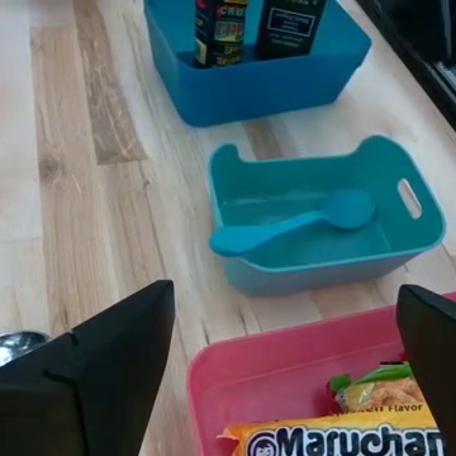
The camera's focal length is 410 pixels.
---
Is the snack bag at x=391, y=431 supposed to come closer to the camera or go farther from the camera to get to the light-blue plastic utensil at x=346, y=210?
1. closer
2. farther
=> 2
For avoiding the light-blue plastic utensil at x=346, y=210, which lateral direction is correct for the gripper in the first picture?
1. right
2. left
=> 2
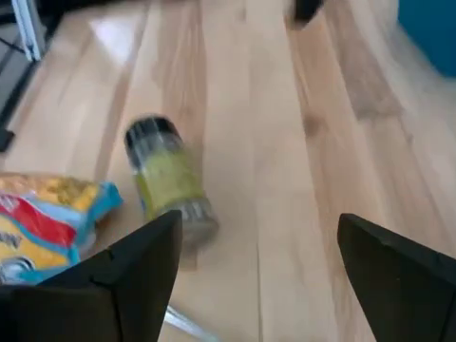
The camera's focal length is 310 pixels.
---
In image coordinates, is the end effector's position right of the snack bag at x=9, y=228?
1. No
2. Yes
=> 2
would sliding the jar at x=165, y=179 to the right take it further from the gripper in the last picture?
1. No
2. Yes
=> 1
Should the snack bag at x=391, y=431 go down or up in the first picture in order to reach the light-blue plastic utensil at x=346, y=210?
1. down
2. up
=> 2
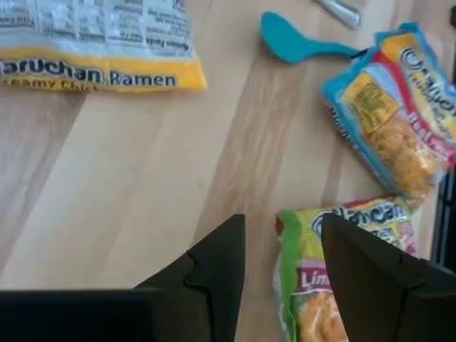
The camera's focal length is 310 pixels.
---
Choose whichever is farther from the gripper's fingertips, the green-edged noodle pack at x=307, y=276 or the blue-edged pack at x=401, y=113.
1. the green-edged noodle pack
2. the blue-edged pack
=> 2
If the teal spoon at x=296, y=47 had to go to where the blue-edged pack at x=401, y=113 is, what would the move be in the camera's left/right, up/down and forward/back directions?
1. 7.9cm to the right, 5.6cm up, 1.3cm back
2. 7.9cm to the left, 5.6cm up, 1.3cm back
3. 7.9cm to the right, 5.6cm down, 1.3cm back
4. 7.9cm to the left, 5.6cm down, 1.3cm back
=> 3
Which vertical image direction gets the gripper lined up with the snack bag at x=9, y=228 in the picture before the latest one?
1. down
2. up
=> 1
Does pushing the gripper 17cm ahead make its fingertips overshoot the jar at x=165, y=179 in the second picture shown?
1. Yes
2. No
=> 1
